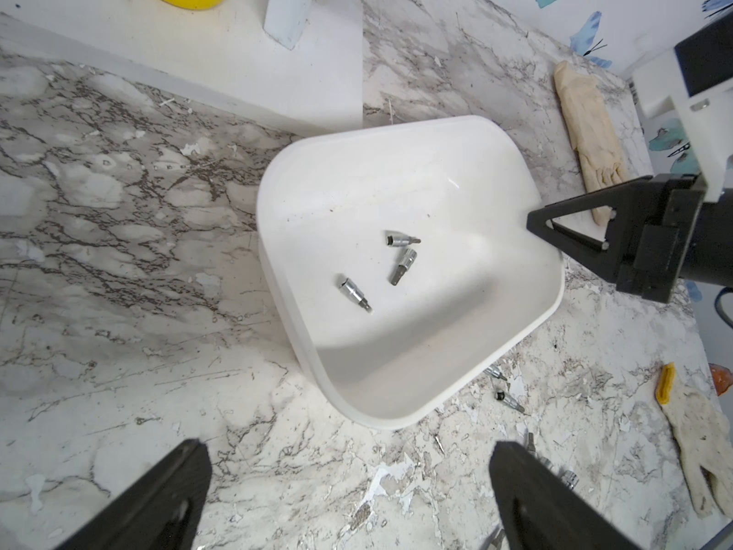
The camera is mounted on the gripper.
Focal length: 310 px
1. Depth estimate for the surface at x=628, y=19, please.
54.3cm or so.
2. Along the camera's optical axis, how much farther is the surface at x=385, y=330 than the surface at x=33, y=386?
Estimated 10.6cm.
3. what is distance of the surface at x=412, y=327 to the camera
About 26.4cm.
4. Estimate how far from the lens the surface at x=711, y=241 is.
Maybe 20.3cm.
